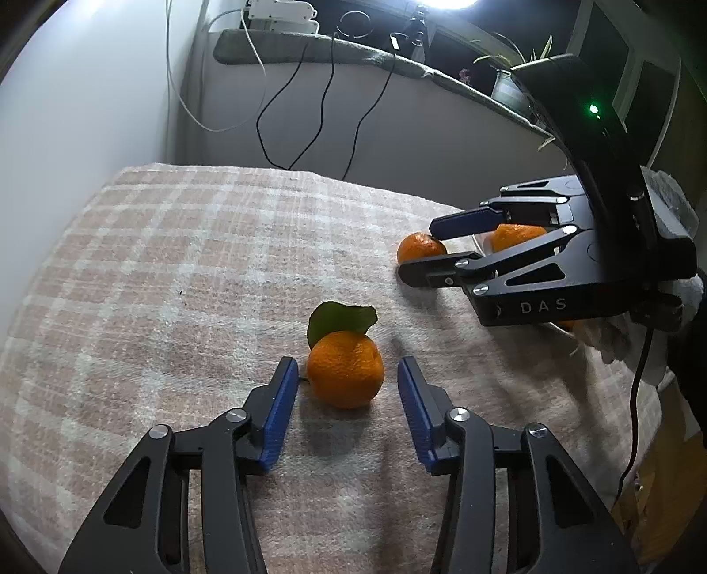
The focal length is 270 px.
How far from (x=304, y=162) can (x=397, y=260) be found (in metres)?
0.421

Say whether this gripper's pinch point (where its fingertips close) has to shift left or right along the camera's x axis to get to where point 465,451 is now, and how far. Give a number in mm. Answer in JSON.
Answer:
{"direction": "right", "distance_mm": 33}

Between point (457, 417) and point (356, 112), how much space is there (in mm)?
551

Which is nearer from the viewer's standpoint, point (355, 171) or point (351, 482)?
point (351, 482)

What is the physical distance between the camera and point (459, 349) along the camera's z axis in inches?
6.84

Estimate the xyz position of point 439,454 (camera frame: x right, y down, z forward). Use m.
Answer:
(0.027, 0.048, 0.068)

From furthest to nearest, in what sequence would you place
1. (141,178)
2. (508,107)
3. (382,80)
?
(508,107) > (382,80) > (141,178)

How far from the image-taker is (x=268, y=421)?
7.8 centimetres

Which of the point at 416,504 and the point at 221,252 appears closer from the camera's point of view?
the point at 416,504

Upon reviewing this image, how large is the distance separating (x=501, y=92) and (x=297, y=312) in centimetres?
79.0

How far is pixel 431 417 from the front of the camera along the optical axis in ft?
0.261

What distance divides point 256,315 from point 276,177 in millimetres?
179

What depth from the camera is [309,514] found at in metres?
0.087

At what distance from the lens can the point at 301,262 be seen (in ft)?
0.627

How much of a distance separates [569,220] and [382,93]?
0.477 metres

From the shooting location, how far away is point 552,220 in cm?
13.4

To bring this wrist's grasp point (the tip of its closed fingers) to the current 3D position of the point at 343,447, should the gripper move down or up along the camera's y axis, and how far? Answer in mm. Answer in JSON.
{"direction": "down", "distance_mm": 37}

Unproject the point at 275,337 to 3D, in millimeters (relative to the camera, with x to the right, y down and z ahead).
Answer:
(-40, 25, 146)

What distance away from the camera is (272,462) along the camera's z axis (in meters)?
0.071

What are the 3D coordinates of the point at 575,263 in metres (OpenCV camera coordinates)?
(0.093, -0.012, 0.082)

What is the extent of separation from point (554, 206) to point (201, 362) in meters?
0.222

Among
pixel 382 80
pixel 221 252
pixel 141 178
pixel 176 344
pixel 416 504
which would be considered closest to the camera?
pixel 416 504

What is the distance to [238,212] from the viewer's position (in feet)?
0.693

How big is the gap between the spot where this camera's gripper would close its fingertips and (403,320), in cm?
6.4

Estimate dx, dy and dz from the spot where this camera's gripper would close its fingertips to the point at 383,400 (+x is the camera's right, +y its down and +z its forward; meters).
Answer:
(0.019, 0.022, 0.004)

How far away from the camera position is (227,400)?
0.114 metres

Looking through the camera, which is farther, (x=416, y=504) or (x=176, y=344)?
(x=176, y=344)
